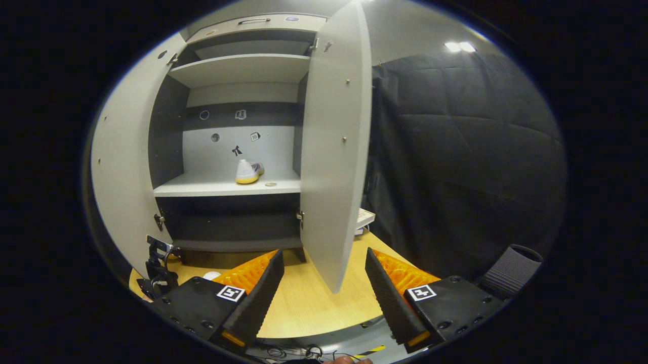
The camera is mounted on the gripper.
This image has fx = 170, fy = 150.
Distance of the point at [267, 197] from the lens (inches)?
27.5 inches.

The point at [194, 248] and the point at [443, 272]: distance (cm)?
122.0 centimeters.

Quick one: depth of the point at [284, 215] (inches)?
24.9 inches.

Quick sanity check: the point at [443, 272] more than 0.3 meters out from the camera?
Yes.

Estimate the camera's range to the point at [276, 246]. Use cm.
42.6 centimeters.

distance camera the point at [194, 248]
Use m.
0.331 meters.

